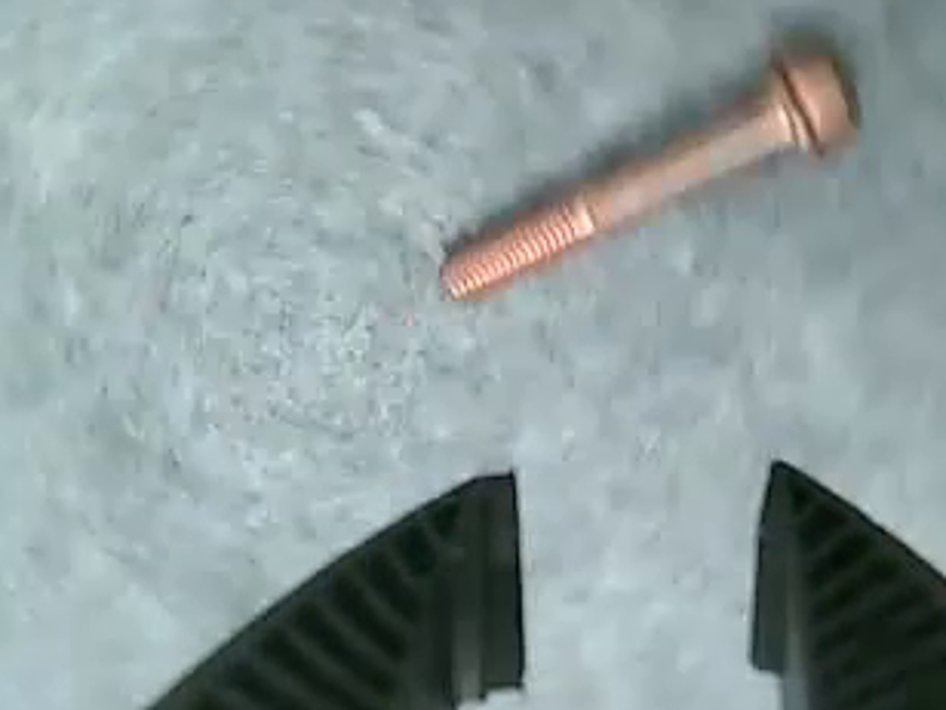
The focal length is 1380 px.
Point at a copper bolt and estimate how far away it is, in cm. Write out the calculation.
Pixel: (800, 109)
Edges: (455, 250), (846, 87)
Apparent size = √((846 - 455)² + (250 - 87)²) = 424 px
True size ≈ 7.2 cm
Depth = focal length · true size / apparent size = 1380 · 7.2 / 424 = 23.4 cm
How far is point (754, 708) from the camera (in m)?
0.253
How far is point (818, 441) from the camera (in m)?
0.239
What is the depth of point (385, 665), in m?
0.105
